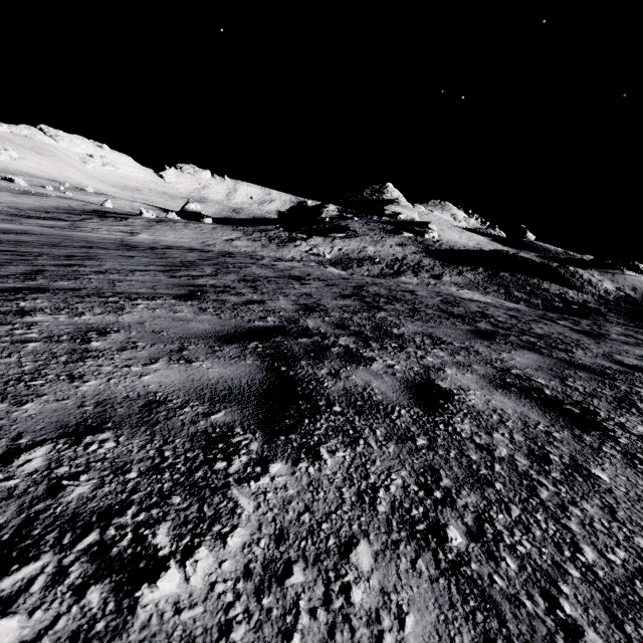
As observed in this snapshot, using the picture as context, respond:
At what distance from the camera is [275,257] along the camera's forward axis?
2631cm

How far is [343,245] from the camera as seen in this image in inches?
1407

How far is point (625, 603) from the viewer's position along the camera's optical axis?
0.95 m

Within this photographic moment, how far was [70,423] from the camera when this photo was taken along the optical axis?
135 cm

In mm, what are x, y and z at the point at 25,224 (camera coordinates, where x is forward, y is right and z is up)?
(21234, -19542, 6403)

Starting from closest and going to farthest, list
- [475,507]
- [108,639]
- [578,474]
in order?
[108,639] < [475,507] < [578,474]

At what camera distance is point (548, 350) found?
5000 millimetres

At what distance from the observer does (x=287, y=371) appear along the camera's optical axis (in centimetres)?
252

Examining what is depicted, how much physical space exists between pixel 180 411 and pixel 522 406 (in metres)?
2.39

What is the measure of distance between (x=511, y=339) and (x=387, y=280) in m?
14.7

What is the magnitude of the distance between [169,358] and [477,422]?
2.15 m

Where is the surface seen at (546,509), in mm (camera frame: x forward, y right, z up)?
(1307, 913, -766)

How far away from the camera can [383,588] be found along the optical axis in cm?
87

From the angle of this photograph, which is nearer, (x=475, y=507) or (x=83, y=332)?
(x=475, y=507)

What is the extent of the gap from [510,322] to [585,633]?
8.46m

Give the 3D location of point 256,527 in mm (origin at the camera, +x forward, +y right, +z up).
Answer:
(990, -199, -636)

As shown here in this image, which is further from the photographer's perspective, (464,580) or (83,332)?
(83,332)

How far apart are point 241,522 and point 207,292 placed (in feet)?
19.0

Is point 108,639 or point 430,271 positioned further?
point 430,271

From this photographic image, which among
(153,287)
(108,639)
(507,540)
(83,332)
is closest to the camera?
(108,639)

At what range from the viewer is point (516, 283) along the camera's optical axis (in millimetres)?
26094

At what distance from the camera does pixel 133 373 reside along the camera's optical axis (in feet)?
6.45

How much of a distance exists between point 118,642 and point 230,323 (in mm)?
3425
